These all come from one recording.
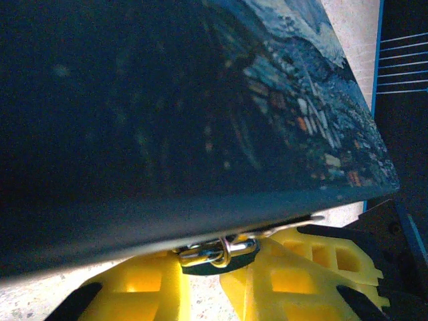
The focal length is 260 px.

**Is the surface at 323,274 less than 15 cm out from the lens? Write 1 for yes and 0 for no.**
1

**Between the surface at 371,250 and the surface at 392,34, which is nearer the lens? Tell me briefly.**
Should be the surface at 371,250.

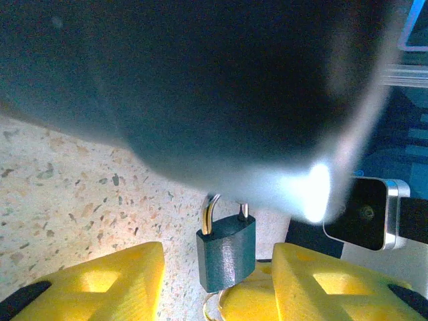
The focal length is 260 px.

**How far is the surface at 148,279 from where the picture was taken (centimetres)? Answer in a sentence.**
It's about 7.5 cm away.

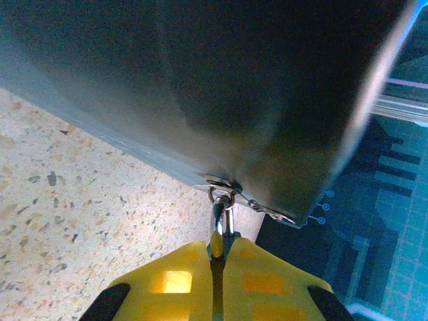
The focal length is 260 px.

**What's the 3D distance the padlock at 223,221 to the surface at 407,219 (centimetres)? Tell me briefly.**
Roughly 68.7 cm in a straight line.

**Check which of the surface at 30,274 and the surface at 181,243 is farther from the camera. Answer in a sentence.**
The surface at 181,243 is farther.

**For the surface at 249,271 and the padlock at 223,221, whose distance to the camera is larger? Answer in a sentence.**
The padlock at 223,221 is further.

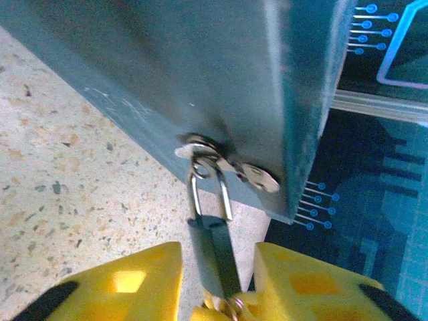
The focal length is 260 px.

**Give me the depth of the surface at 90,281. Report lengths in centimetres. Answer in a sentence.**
It's about 6.3 cm away.

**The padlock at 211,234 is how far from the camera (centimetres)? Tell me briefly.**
8.5 cm, roughly.

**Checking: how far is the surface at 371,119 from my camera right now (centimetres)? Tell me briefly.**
Around 70.1 cm.

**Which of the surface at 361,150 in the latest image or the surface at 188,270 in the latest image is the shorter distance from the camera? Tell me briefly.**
The surface at 188,270 in the latest image, it seems.

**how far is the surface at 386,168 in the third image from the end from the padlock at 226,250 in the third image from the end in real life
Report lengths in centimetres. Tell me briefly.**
Looks like 67.7 cm.

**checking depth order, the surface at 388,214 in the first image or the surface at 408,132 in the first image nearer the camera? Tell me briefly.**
Looks like the surface at 388,214 in the first image.

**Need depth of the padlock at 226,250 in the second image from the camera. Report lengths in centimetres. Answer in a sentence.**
I'd estimate 9.9 cm.

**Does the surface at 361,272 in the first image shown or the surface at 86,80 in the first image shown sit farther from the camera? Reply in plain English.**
The surface at 361,272 in the first image shown, I'd say.

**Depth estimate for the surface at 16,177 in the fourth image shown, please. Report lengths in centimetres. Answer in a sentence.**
I'd estimate 7.9 cm.

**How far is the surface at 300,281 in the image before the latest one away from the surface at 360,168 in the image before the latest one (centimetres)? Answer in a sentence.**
It comes to 70.0 cm.

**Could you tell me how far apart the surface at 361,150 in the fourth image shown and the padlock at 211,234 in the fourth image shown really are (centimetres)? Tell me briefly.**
Straight line: 71.6 cm.

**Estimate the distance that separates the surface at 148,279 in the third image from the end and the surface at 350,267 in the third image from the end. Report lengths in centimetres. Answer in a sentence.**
I get 5.7 cm.

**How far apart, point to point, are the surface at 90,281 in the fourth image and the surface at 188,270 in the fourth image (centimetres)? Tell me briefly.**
Best guess: 17.9 cm.

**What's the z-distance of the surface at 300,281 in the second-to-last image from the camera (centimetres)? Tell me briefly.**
6.4 cm, roughly.

